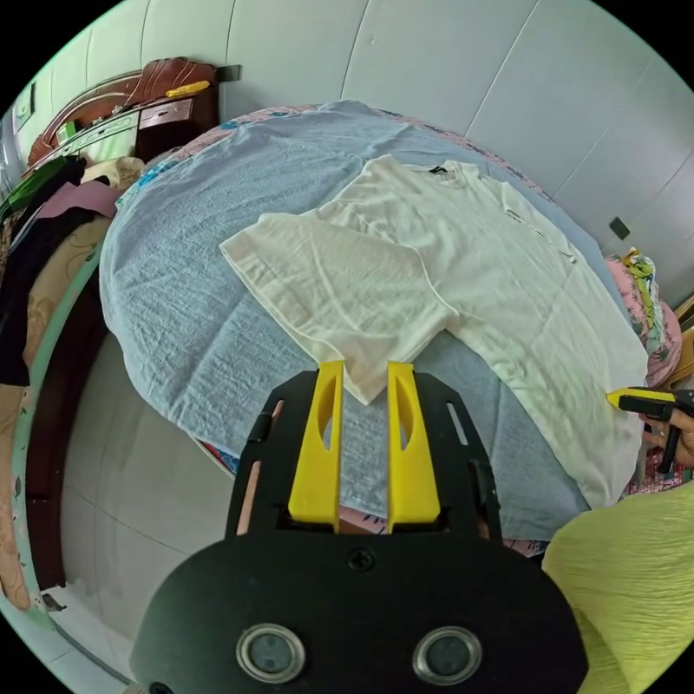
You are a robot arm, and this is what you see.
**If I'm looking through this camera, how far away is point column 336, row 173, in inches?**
approx. 16.4 in

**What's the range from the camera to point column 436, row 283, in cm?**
approx. 30.7 cm

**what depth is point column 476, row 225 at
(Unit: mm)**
approx. 421 mm

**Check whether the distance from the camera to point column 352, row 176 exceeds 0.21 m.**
yes

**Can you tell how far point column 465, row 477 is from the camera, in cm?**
approx. 6.4 cm

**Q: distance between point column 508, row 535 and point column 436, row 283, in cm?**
approx. 32.1 cm

